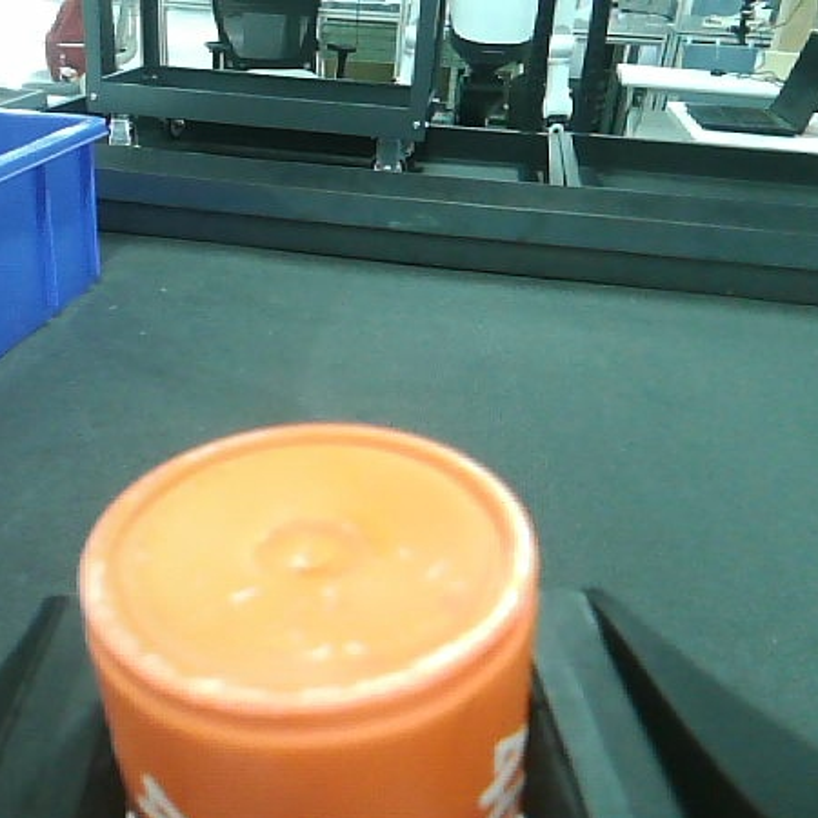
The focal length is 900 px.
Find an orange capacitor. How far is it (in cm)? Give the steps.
Position in the image: (309, 620)
Endpoints: (88, 648), (535, 648)
Span in pixels = 535 − 88 = 447 px
True span ≈ 4.1 cm
Depth = focal length × true span ÷ span in pixels = 900 × 4.1 ÷ 447 = 8.3 cm
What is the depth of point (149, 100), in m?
1.782
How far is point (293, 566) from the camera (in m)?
0.083
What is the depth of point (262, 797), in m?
0.076
